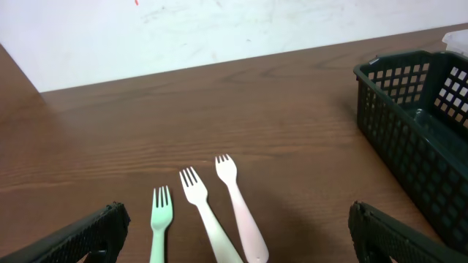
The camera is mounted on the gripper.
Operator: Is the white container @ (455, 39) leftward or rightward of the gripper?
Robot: right
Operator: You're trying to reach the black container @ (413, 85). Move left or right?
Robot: right
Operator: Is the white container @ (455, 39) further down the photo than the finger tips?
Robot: no
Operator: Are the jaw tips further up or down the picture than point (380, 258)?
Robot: up
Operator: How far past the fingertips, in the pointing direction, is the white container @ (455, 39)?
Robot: 28.8 centimeters
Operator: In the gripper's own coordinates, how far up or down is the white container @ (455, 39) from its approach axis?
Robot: 4.3 centimeters up
